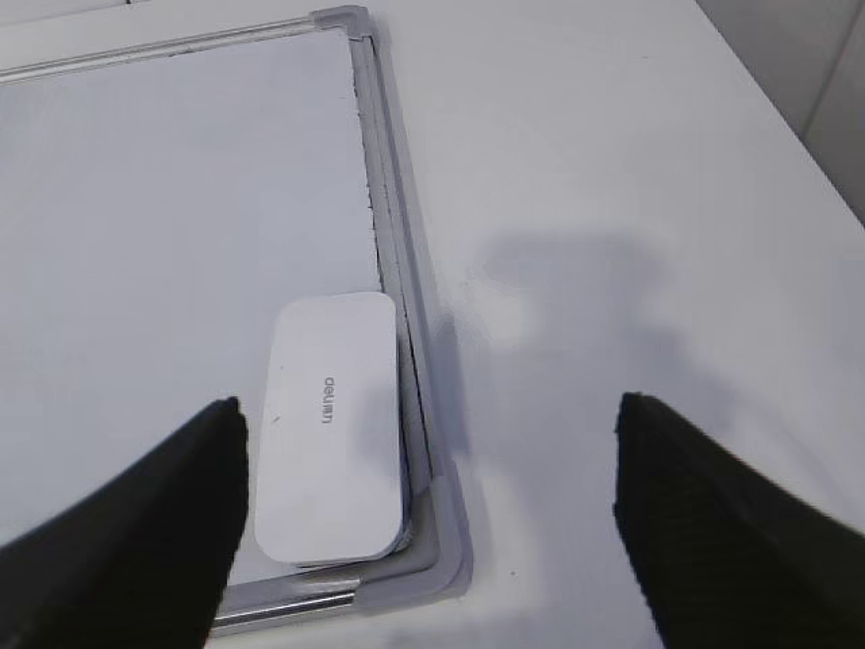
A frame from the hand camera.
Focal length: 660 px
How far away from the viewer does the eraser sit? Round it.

11 in

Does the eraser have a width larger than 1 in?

Yep

